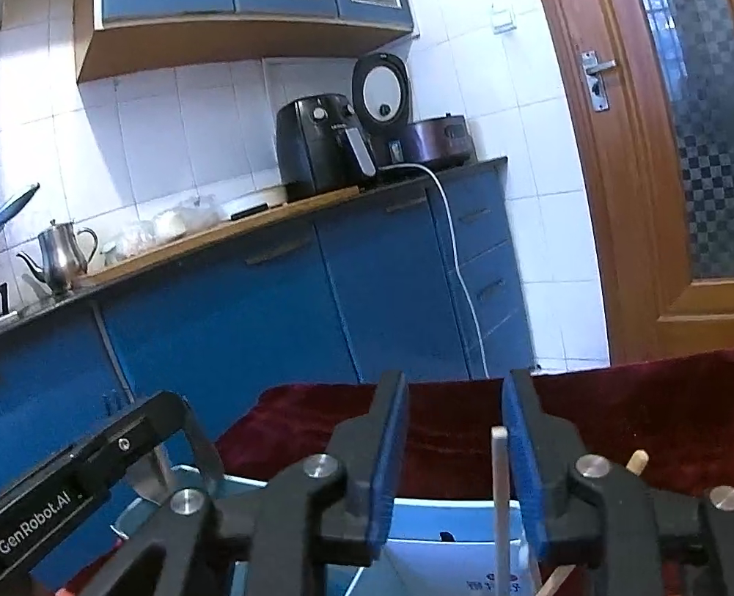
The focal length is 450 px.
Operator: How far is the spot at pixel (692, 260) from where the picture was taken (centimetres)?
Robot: 104.3
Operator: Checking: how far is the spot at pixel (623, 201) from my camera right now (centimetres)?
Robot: 112.8
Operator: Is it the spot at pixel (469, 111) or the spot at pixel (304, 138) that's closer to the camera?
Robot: spot at pixel (304, 138)
